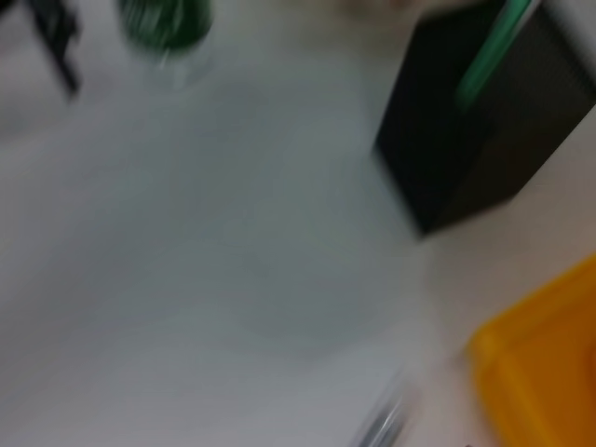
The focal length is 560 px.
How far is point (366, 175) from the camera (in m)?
0.364
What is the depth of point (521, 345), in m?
0.327
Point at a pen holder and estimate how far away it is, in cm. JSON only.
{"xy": [493, 120], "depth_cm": 26.4}
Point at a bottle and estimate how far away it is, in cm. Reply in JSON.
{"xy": [168, 24], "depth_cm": 34.4}
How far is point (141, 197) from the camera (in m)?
0.348
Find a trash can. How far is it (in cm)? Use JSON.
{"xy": [549, 373], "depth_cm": 32.3}
